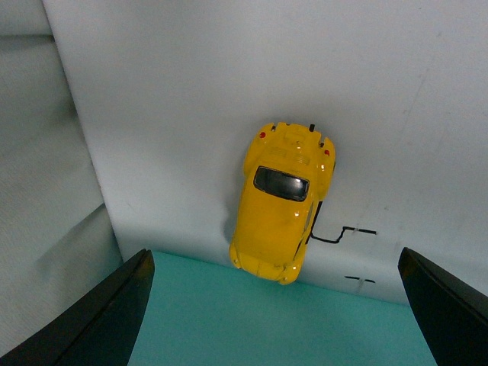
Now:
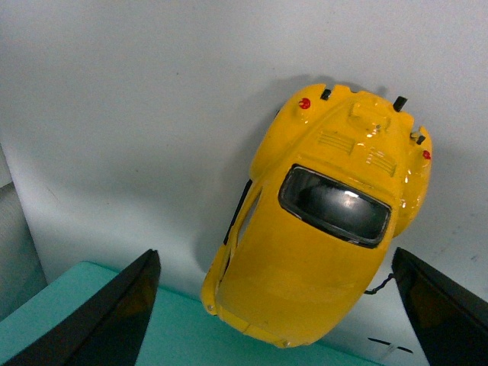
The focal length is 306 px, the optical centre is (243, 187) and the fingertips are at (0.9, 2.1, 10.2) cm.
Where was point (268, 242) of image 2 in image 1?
[251, 207]
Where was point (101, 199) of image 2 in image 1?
[161, 206]
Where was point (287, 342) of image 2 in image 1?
[284, 277]
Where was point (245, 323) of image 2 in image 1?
[254, 261]
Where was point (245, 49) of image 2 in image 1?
[233, 110]
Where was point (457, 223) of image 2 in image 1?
[368, 187]
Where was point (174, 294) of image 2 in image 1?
[216, 265]
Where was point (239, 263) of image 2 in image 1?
[241, 222]
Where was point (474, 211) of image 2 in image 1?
[375, 179]
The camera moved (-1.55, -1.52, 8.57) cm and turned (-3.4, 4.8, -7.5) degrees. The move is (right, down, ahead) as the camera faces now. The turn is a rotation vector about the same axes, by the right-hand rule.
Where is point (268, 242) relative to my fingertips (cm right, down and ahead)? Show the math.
In image 1: (251, 207)
Lens distortion: small
Corrected for the turn = (251, 207) rotated by (3.4, -4.8, 7.5) degrees = (224, 188)
Parallax in y = 188 - 242 = -54 px
Pixels from centre = 188 - 187 = 1 px
Depth = (focal length * move down - pixels from centre * move ahead) / parallax = (306 * (-1.52) - 1 * 8.57) / (-54) = (-465.12 - 8.57) / (-54) = -473.69 / (-54) = 8.8 cm
Right of the camera = (x - centre x) * depth / focal length = (268 - 243) * 8.8 / 306 = 0.7 cm
Down from the camera = (y - centre y) * depth / focal length = (242 - 187) * 8.8 / 306 = 1.6 cm
Offset = (right, down, depth) - fingertips = (0.7, 1.6, 8.8) - (0.9, 2.1, 10.2) = (-0.2, -0.5, -1.4) cm
Between the fingers? maybe
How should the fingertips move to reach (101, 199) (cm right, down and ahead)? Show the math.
In image 1: (161, 206)
Lens distortion: small
Corrected for the turn = (161, 206) rotated by (3.4, -4.8, 7.5) degrees = (132, 175)
Parallax in x = 132 - 101 = 31 px
Pixels from centre = 132 - 243 = -111 px
Depth = (focal length * move right - pixels from centre * move ahead) / parallax = (306 * (-1.55) - (-111) * 8.57) / 31 = (-474.3 - (-951.27)) / 31 = 476.97 / 31 = 15.4 cm
Right of the camera: about -7.3 cm
Down from the camera: about 0.6 cm
Offset = (right, down, depth) - fingertips = (-7.3, 0.6, 15.4) - (0.9, 2.1, 10.2) = (-8.2, -1.5, 5.2) cm
Between the fingers? no
